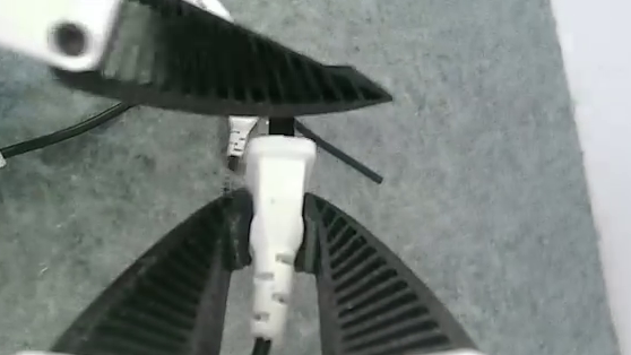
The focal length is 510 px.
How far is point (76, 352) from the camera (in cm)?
7.6
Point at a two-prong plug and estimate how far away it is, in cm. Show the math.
Location: (276, 192)
Edge pixels: (257, 337), (282, 135)
Span in pixels = sqrt((282 - 257)^2 + (337 - 135)^2) = 204 px
Real span: about 4.8 cm
Distance = focal length * real span / span in pixels = 510 * 4.8 / 204 = 12.0 cm
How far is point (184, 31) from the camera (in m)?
0.09
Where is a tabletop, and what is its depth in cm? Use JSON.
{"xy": [449, 24], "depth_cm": 41.7}
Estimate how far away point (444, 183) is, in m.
0.40
